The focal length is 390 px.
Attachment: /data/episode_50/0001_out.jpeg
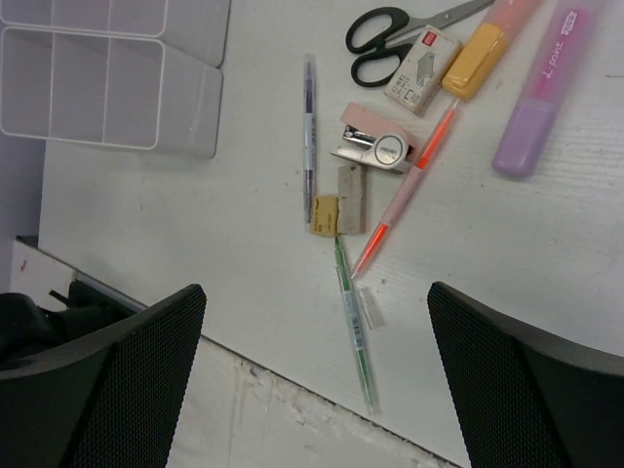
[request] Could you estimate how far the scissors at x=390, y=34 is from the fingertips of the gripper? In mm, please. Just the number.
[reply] 230
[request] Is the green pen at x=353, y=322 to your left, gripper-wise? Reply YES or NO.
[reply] NO.
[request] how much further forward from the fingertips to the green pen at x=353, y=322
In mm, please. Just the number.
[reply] 64
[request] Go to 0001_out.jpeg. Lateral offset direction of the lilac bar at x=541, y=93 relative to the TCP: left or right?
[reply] right
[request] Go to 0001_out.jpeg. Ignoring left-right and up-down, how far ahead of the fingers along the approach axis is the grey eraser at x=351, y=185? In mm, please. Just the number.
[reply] 143
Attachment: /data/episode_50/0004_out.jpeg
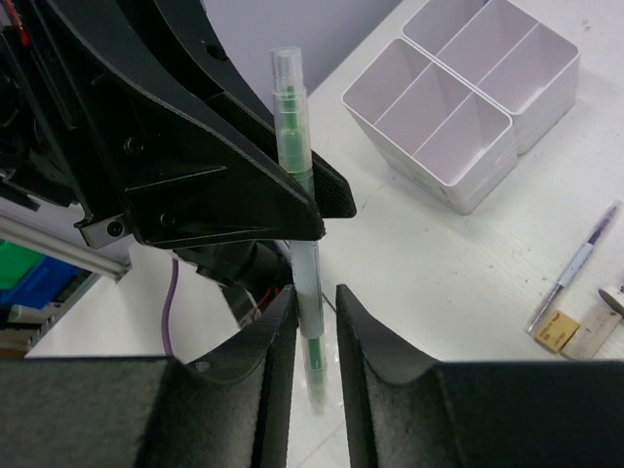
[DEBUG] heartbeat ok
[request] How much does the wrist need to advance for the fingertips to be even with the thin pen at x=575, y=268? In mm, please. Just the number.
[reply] 125
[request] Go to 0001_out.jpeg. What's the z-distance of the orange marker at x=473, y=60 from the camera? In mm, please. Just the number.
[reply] 247
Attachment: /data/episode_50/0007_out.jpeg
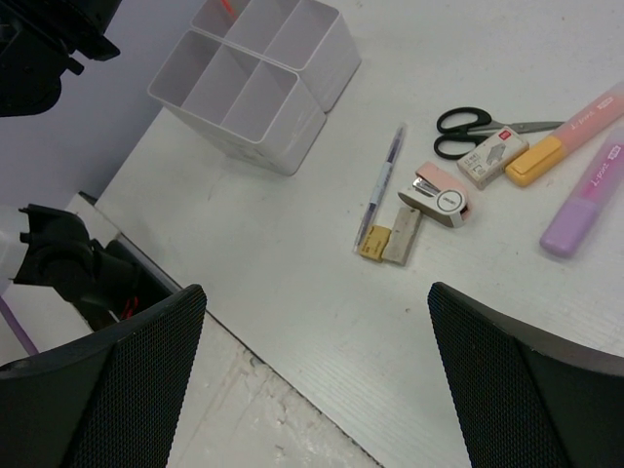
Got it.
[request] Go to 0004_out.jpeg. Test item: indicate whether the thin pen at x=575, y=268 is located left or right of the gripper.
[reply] right
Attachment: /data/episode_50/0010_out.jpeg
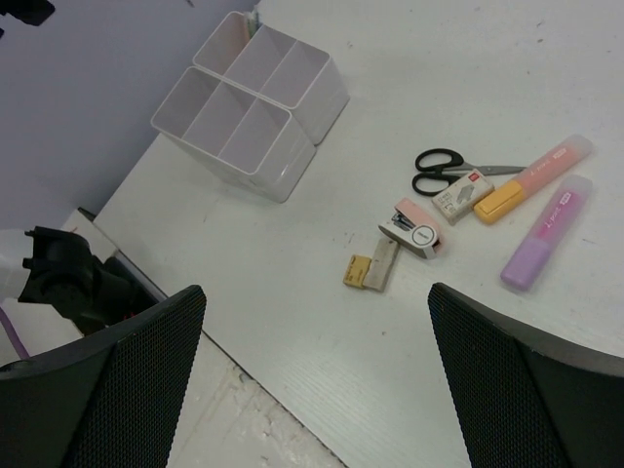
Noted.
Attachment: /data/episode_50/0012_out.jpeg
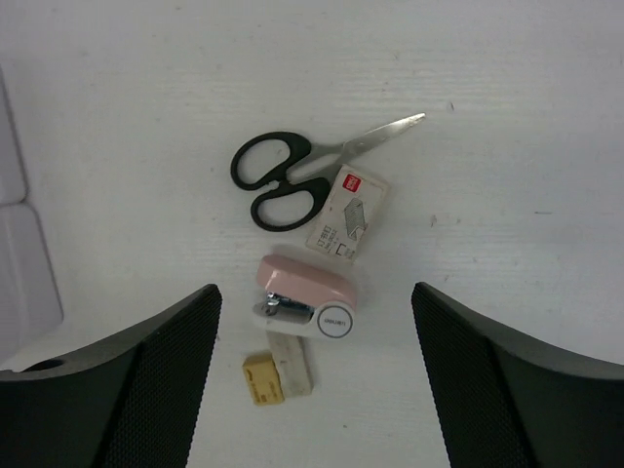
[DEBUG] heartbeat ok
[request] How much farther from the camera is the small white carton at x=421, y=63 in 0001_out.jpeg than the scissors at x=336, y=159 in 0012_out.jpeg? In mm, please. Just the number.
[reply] 38
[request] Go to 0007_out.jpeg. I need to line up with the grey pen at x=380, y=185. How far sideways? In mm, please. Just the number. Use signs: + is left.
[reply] -63
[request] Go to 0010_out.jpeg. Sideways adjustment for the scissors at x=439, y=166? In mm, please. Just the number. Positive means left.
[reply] -130
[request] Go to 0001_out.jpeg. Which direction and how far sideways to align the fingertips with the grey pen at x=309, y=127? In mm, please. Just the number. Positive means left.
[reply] +8
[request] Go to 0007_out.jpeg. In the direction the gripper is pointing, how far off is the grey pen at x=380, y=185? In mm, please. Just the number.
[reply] 209
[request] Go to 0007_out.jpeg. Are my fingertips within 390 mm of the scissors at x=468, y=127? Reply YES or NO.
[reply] YES.
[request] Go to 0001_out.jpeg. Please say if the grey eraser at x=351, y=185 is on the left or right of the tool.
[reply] right
